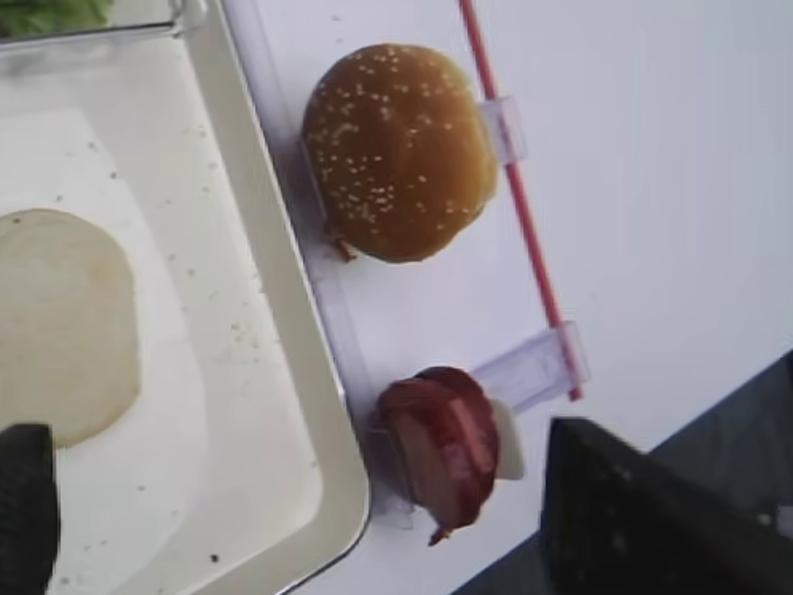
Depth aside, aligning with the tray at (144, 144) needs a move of 6.3cm left and 0.9cm up.
